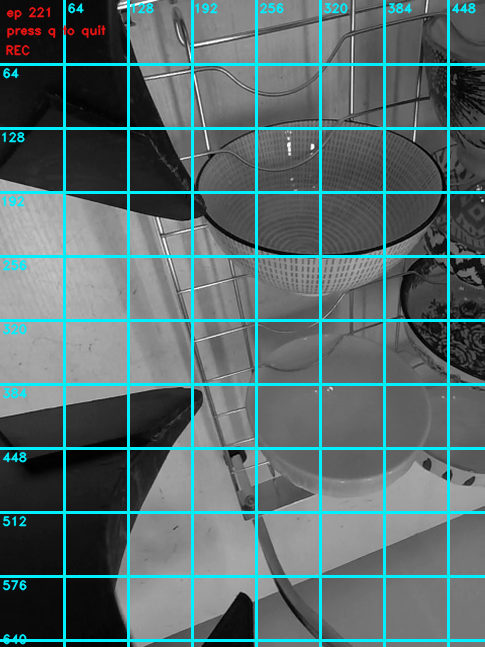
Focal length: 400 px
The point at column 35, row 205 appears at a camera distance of 23.8 cm.
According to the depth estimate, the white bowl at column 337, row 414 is 27.5 cm from the camera.
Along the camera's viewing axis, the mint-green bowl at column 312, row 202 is 20.7 cm out.
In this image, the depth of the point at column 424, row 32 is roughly 17.9 cm.
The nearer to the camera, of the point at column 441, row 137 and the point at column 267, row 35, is the point at column 267, row 35.
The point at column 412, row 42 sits 24.5 cm from the camera.
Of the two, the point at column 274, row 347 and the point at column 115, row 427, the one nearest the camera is the point at column 115, row 427.
